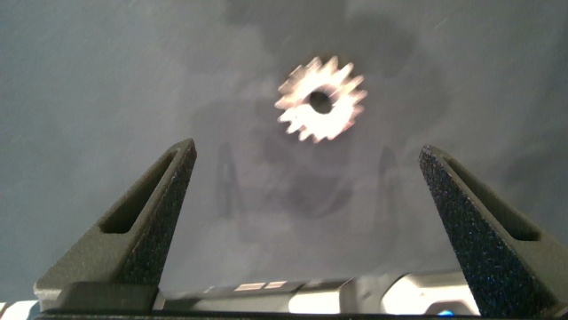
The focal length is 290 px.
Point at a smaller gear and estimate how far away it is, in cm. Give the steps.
Position in the image: (321, 100)
Endpoints: (296, 68), (344, 129)
Apparent size = sqrt((344 - 296)^2 + (129 - 68)^2) = 78 px
Actual size ≈ 4.0 cm
Distance from the camera = focal length * actual size / apparent size = 290 * 4.0 / 78 = 14.9 cm
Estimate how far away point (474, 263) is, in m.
0.089
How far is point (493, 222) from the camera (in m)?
0.081
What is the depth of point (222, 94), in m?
0.166
